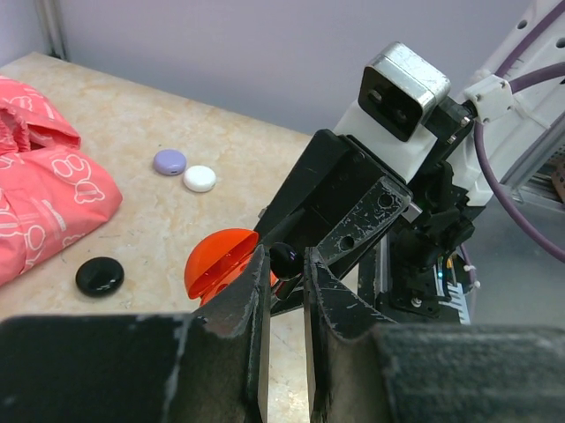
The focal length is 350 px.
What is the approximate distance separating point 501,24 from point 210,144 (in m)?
0.523

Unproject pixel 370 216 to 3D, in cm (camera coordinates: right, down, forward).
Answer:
(4.7, 0.2, 19.5)

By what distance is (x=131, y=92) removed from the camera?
0.669 metres

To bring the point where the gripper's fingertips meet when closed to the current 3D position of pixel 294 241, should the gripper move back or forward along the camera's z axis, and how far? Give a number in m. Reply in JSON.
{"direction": "forward", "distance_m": 0.091}

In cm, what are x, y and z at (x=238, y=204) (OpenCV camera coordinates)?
(-7.3, -1.1, 52.5)

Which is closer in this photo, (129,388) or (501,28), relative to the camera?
(129,388)

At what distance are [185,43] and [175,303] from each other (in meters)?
0.529

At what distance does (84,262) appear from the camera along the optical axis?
0.403 metres

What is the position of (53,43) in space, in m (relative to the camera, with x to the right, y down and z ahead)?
(-0.494, -0.356, 0.721)

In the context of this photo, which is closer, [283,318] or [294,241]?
[294,241]

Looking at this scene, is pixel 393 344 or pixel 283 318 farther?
pixel 283 318

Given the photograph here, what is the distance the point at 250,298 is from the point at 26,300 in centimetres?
38.3

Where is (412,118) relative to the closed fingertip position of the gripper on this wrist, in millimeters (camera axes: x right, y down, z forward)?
(65, -68, 32)

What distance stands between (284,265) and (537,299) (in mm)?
563

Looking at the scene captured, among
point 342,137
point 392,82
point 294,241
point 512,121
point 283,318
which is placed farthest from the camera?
point 283,318

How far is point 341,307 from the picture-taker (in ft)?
0.274

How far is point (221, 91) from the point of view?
73.2cm

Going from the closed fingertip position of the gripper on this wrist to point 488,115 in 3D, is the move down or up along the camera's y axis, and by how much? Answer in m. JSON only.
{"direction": "up", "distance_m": 0.072}

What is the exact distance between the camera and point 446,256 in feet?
1.681

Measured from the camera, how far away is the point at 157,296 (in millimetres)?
395

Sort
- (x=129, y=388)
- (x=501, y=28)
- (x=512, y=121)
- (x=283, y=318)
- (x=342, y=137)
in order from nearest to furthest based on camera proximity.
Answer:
(x=129, y=388), (x=342, y=137), (x=512, y=121), (x=283, y=318), (x=501, y=28)

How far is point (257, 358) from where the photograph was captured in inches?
2.74

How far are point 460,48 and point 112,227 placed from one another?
623 millimetres

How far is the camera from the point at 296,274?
144 millimetres

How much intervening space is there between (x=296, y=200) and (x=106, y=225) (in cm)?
34.0

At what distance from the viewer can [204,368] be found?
41 mm

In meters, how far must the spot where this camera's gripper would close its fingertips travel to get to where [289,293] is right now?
0.056
